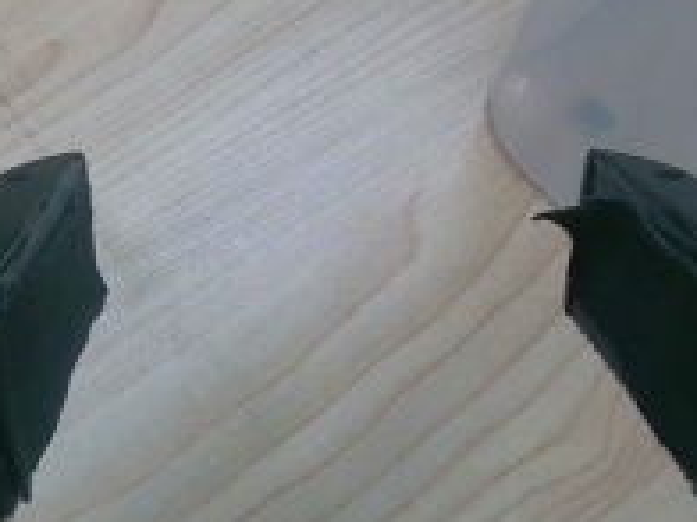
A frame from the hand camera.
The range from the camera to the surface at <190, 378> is eighteen centimetres.
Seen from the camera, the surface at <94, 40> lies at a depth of twenty-one centimetres.
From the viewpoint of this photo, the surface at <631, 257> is ten centimetres away.
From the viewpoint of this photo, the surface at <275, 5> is twenty-two centimetres away.
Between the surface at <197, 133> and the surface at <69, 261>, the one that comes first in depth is the surface at <69, 261>.
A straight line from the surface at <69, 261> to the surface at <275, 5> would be fifteen centimetres long.
